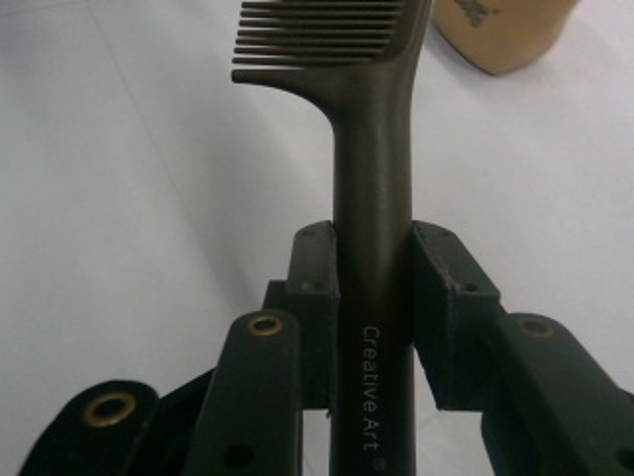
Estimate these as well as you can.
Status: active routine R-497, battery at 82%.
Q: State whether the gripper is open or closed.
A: Partly closed, gripping something
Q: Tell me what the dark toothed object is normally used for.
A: Combing hair
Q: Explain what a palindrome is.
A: A palindrome is a word or phrase that reads the same forwards and backwards, such as "level".
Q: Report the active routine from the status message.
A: R-497
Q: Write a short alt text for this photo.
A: A black gripper holds a dark comb by its handle above a pale surface.
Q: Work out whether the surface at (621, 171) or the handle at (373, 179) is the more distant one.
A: the surface at (621, 171)
